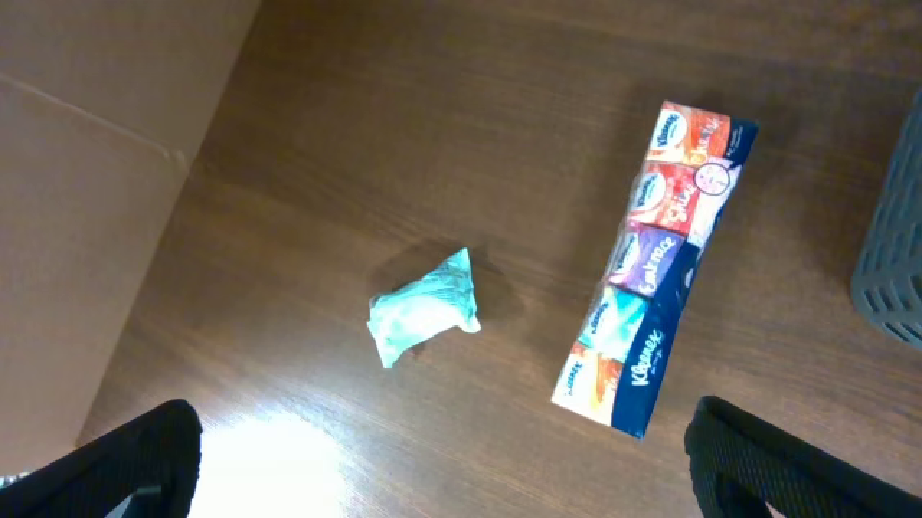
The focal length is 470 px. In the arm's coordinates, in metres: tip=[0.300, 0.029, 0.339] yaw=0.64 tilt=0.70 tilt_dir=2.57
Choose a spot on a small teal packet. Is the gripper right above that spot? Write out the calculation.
Small teal packet: at (430, 307)
Where the gripper would land: (565, 372)
Offset right in the picture ~ -0.122 m
Offset up in the picture ~ 0.056 m
Picture right, in the arm's axes = (cos(yaw), sin(yaw)) = (cos(0.64), sin(0.64)) = (0.802, 0.597)
Picture up, in the arm's axes = (-sin(yaw), cos(yaw)) = (-0.597, 0.802)
Move = offset right * picture right + offset up * picture up = -0.122 * (0.802, 0.597) + 0.056 * (-0.597, 0.802) = (-0.131, -0.028) m
Goal = tip + move = (0.300, 0.029) + (-0.131, -0.028) = (0.169, 0.001) m
Distance to move = sqrt((-0.131)**2 + (-0.028)**2) = 0.134 m
Lined up (within 0.02 m)? 0.134 >= 0.02, so no
